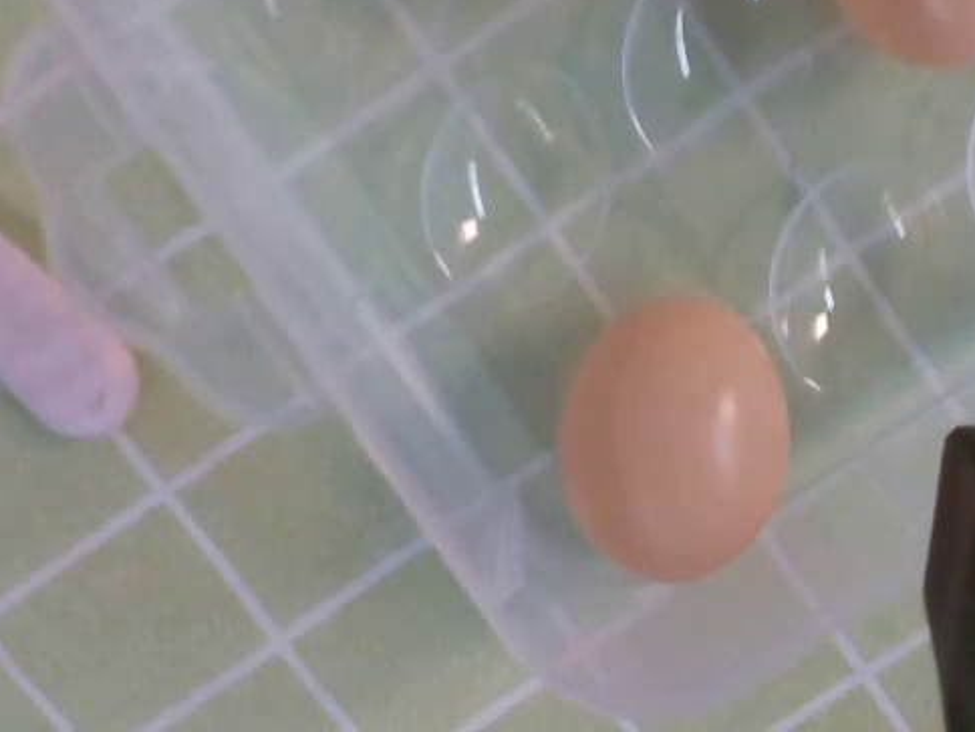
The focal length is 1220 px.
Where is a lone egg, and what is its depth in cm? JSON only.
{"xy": [673, 436], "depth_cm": 21.5}
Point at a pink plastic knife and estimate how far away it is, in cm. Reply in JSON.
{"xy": [23, 331], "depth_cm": 24.3}
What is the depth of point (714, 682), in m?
0.266
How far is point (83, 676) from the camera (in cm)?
26.2
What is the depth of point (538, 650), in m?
0.264
